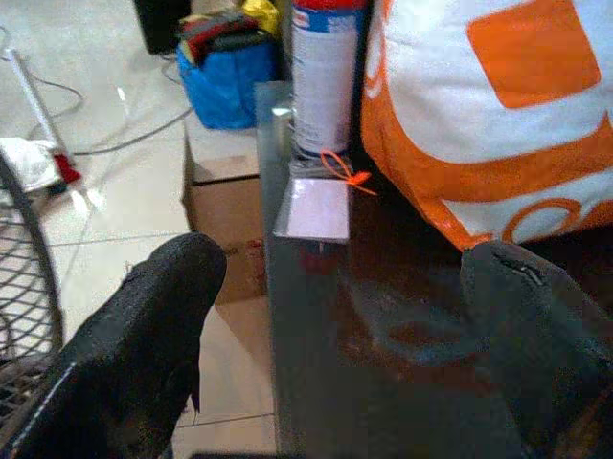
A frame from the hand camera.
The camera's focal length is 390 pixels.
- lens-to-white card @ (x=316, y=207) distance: 363 millimetres
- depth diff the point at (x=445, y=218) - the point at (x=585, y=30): 90 millimetres
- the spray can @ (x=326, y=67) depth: 345 millimetres
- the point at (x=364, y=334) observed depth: 277 millimetres
